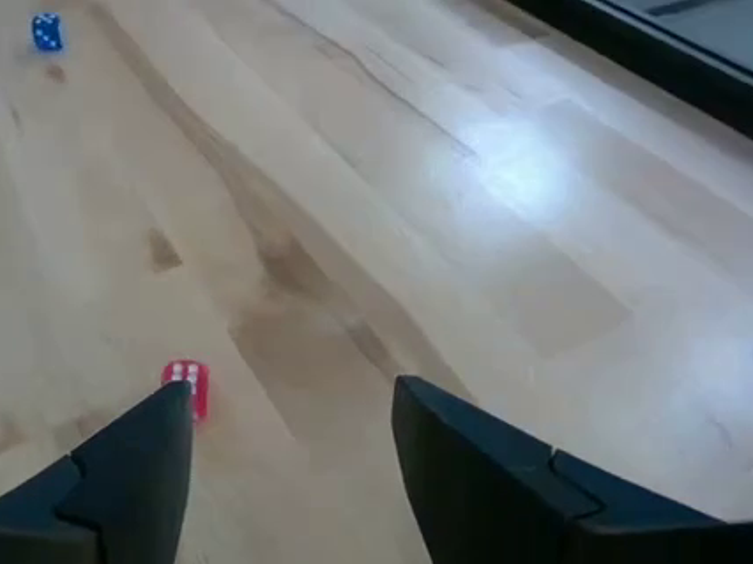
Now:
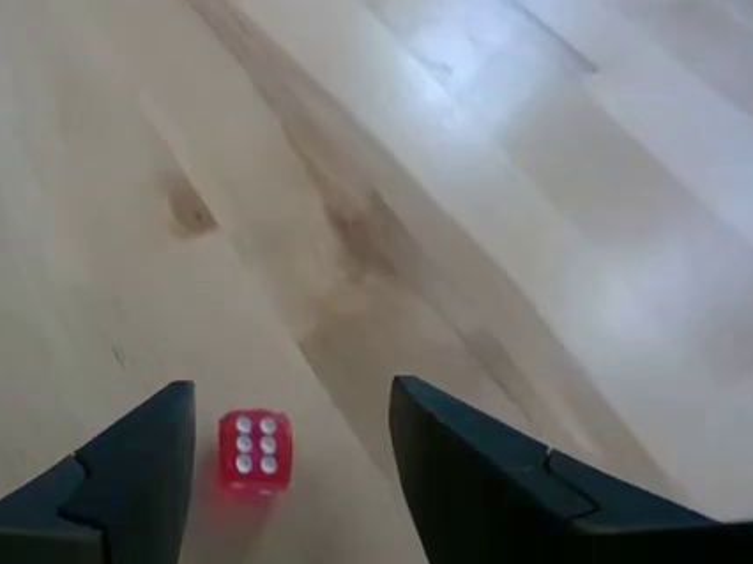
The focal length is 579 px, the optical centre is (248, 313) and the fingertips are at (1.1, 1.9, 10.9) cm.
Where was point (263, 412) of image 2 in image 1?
[191, 361]
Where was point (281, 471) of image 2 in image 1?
[199, 398]
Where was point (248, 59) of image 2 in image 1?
[215, 159]
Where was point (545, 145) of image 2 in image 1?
[433, 212]
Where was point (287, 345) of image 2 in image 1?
[222, 333]
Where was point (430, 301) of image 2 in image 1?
[328, 308]
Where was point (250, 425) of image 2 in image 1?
[181, 368]
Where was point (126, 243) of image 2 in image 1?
[119, 274]
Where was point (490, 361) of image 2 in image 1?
[367, 346]
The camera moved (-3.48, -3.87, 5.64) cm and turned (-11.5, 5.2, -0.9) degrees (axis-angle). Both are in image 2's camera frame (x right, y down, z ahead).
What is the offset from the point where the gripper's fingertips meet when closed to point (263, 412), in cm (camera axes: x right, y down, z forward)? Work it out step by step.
In image 1: (191, 361)
Lens distortion: small
With the camera's turn undone = (191, 361) rotated by (11.5, -5.2, 0.9) degrees = (137, 243)
Parallax in y = 243 - 412 = -169 px
Pixels from centre = 243 - 313 = -70 px
Depth = (focal length × move down - pixels from centre × move ahead) / parallax = (579 × (-3.87) - (-70) × 5.64) / (-169) = (-2240.73 - (-394.8)) / (-169) = -1845.93 / (-169) = 10.9 cm
Right of the camera = (x - centre x) × depth / focal length = (263 - 248) × 10.9 / 579 = 0.3 cm
Down from the camera = (y - centre y) × depth / focal length = (412 - 313) × 10.9 / 579 = 1.9 cm
From the fingertips = (right, down, depth) - fingertips = (0.3, 1.9, 10.9) - (1.1, 1.9, 10.9) = (-0.8, 0.0, 0.0) cm
Between the fingers? yes
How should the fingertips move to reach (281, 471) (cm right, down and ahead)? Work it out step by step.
In image 1: (199, 398)
Lens distortion: small
With the camera's turn undone = (199, 398) rotated by (11.5, -5.2, 0.9) degrees = (146, 280)
Parallax in y = 280 - 471 = -191 px
Pixels from centre = 280 - 313 = -33 px
Depth = (focal length × move down - pixels from centre × move ahead) / parallax = (579 × (-3.87) - (-33) × 5.64) / (-191) = (-2240.73 - (-186.12)) / (-191) = -2054.61 / (-191) = 10.8 cm
Right of the camera = (x - centre x) × depth / focal length = (281 - 248) × 10.8 / 579 = 0.6 cm
Down from the camera = (y - centre y) × depth / focal length = (471 - 313) × 10.8 / 579 = 2.9 cm
From the fingertips = (right, down, depth) - fingertips = (0.6, 2.9, 10.8) - (1.1, 1.9, 10.9) = (-0.5, 1.0, -0.1) cm
Between the fingers? yes
